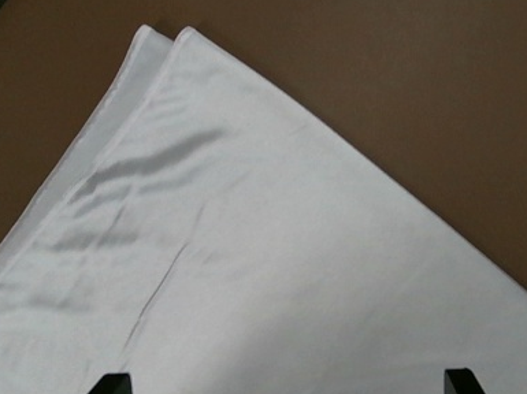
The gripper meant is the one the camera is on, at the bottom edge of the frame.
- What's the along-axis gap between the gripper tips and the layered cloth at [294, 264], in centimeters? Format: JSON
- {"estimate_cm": 38.6}
